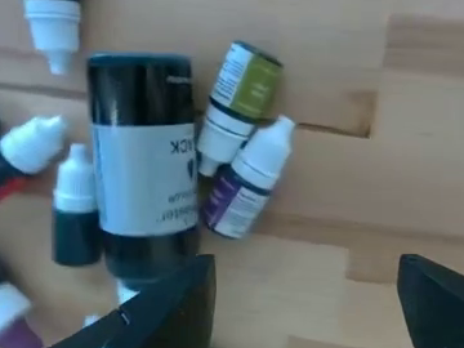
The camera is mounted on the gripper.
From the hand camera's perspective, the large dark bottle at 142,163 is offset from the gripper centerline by 21 mm up.
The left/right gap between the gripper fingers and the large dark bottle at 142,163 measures 54 mm to the left.
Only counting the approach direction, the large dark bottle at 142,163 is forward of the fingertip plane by 36 mm.
